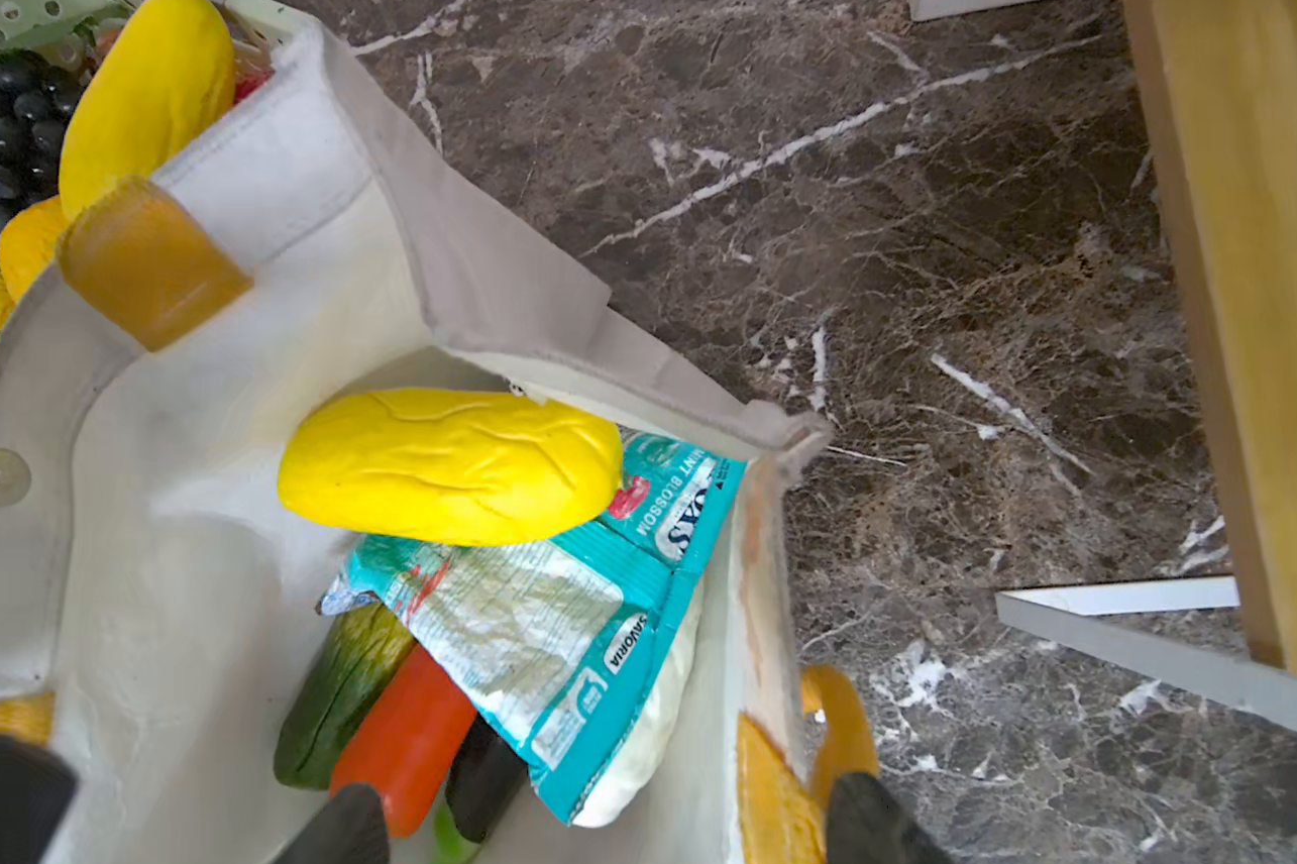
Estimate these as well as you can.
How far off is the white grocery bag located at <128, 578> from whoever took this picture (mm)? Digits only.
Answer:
202
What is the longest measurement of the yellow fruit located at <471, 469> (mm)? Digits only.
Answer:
118
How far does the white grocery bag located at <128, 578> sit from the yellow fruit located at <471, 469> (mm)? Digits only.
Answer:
105
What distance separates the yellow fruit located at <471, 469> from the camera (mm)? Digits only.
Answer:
214
